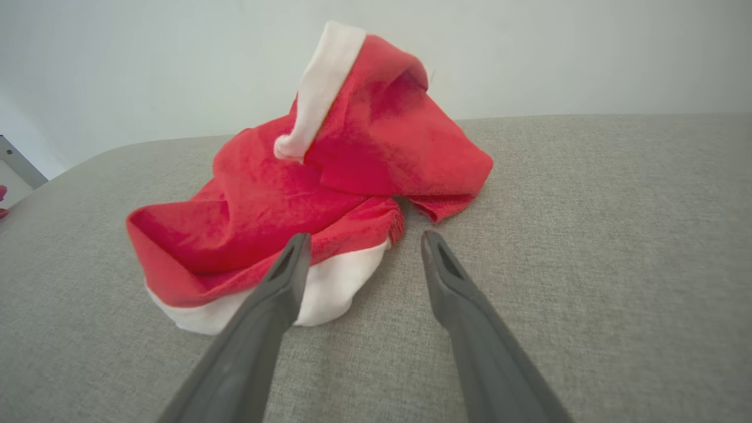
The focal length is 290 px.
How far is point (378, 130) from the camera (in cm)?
12.9
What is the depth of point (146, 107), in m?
0.61
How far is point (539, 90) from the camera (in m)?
0.40
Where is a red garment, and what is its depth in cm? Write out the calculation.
Location: (282, 200)
Opposite edges: (178, 326), (428, 85)
Apparent size = √((428 - 178)² + (326 - 85)²) = 347 px
Physical size ≈ 16.7 cm
Depth = focal length · physical size / apparent size = 290 · 16.7 / 347 = 14.0 cm
